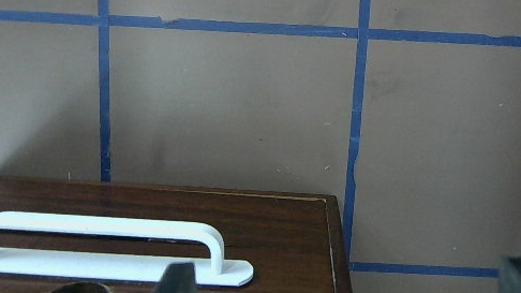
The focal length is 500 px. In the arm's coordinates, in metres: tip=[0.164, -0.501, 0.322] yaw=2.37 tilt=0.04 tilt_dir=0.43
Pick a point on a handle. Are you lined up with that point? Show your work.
Handle: at (102, 224)
Spot straight below the gripper: (324, 106)
Gap right in the picture ≈ -0.151 m
Gap up in the picture ≈ -0.050 m
Picture right, in the arm's axes = (cos(yaw), sin(yaw)) = (cos(2.37), sin(2.37)) = (-0.717, 0.697)
Picture up, in the arm's axes = (-sin(yaw), cos(yaw)) = (-0.697, -0.717)
Move = gap right * picture right + gap up * picture up = -0.151 * (-0.717, 0.697) + (-0.050) * (-0.697, -0.717) = (0.143, -0.069) m
Goal = tip + move = (0.164, -0.501) + (0.143, -0.069) = (0.307, -0.570) m
Distance to move = sqrt(0.143^2 + (-0.069)^2) = 0.159 m
Lined up (within 0.02 m)? 0.159 >= 0.02, so no
